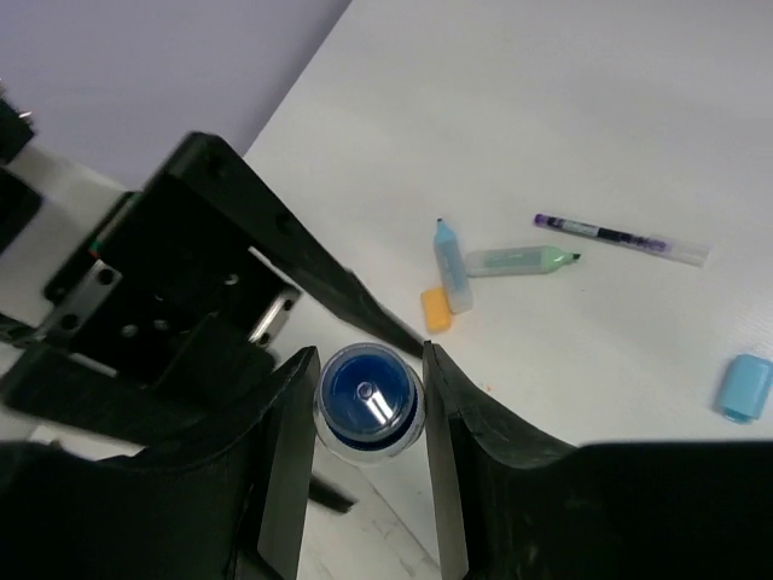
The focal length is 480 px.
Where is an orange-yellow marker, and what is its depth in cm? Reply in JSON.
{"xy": [439, 317], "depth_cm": 45.1}
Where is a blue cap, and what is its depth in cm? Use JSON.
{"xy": [750, 373], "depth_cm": 31.7}
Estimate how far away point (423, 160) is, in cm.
53.0
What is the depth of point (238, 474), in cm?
6.8
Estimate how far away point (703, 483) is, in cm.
3.2
